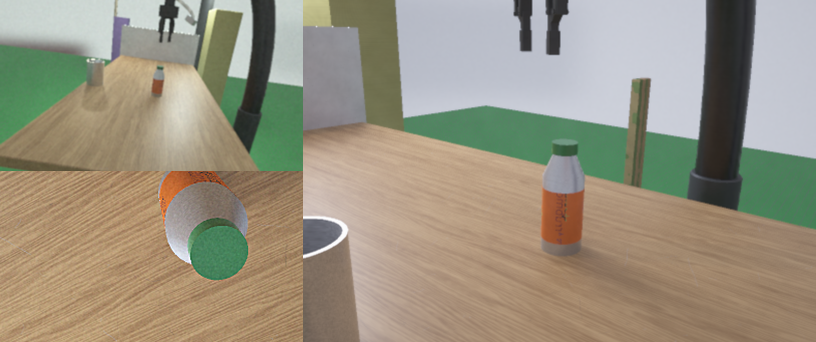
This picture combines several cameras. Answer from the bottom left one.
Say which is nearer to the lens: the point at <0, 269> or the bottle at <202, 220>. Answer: That would be the bottle at <202, 220>.
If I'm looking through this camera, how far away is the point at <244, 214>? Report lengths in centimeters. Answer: Around 23.1cm.
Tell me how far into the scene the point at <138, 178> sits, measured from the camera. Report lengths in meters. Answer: 0.317m from the camera.
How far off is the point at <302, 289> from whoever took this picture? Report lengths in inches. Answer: It's roughly 14.2in from the lens.
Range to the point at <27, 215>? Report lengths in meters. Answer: Looks like 0.325m.
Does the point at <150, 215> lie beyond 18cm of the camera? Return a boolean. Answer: true
